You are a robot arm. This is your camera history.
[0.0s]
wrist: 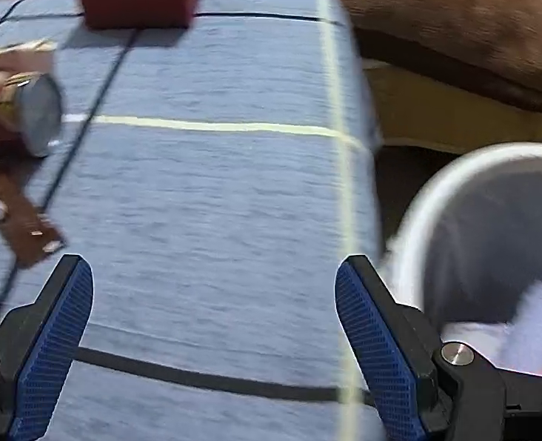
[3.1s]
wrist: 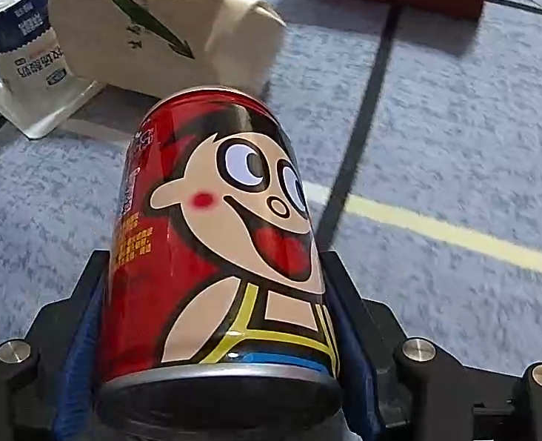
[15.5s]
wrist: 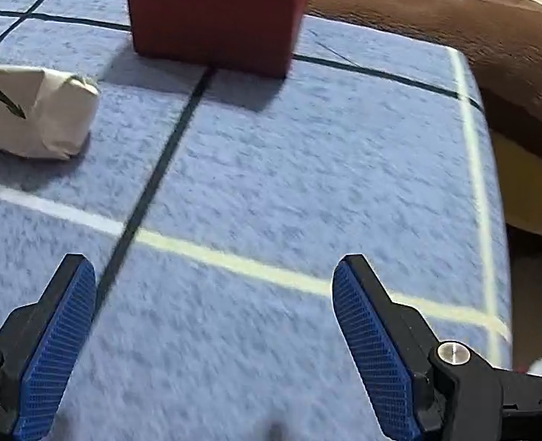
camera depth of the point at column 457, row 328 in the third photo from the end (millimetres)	288
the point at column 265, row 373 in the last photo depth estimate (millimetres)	158
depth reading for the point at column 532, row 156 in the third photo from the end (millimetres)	254
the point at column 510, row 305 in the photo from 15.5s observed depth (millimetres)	190
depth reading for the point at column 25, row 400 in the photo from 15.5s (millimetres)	68
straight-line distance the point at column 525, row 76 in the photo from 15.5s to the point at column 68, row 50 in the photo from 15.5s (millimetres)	449
